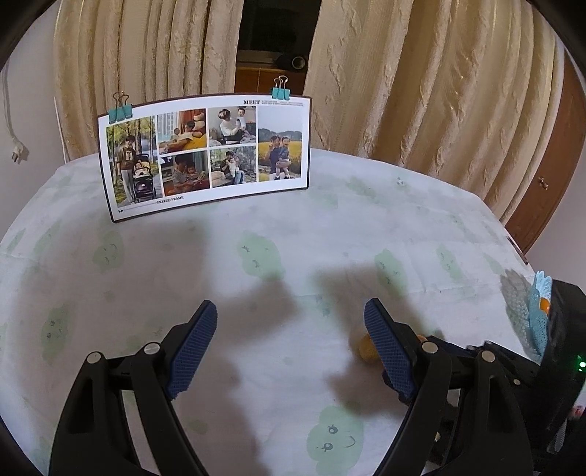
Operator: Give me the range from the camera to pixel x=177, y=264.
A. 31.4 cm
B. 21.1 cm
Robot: B
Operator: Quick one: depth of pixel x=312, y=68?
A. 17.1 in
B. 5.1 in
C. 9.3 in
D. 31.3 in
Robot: A
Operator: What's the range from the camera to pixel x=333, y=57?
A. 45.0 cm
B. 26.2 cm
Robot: A
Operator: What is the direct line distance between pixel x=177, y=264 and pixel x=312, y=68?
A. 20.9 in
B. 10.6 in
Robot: A
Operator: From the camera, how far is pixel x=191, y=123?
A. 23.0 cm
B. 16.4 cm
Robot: A
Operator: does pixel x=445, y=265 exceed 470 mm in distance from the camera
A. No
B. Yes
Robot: A
